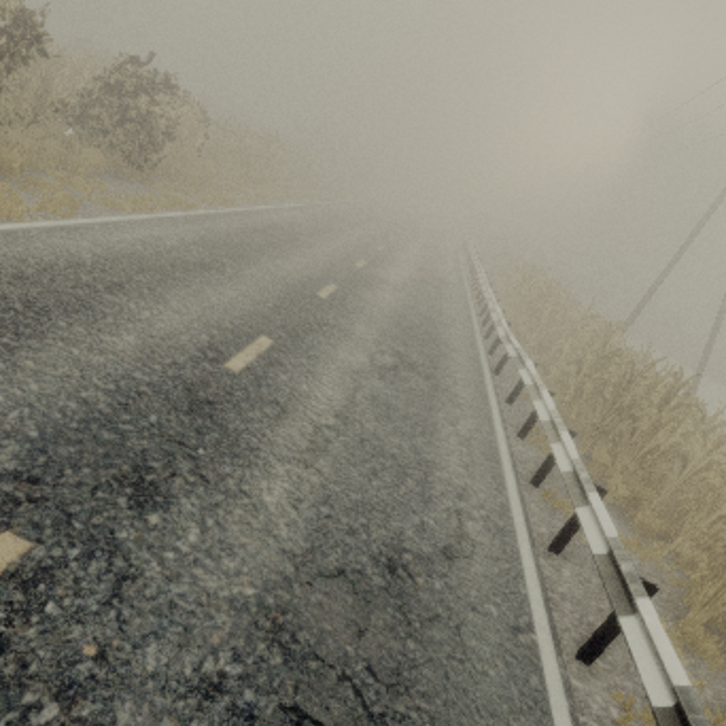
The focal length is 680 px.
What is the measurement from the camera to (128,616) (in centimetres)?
331

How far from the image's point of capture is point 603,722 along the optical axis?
510cm

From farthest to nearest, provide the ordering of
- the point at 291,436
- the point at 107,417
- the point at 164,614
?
the point at 291,436
the point at 107,417
the point at 164,614

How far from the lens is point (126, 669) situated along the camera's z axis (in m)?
2.98

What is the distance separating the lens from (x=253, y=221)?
1806 cm

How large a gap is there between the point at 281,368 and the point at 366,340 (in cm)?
358

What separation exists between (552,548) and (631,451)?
163 inches

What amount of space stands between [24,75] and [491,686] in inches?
644

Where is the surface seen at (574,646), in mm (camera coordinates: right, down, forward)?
(1839, 2512, 5945)

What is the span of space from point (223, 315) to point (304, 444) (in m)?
3.25

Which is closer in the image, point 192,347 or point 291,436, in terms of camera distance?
point 291,436

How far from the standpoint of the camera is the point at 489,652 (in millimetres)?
4888

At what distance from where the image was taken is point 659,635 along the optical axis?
4627 mm

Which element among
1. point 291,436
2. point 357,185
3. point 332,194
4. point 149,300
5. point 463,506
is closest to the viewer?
point 291,436

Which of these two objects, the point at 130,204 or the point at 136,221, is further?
the point at 130,204

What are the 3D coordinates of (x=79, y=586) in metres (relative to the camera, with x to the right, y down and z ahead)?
(-1.52, 1.19, 3.32)

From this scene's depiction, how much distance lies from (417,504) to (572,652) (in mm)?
1883

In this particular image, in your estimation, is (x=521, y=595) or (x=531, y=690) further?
(x=521, y=595)

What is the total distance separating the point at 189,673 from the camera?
125 inches

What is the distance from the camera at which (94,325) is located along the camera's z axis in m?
6.73

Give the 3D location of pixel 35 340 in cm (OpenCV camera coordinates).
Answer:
(-291, -20, 579)

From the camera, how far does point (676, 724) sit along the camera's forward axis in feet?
13.1
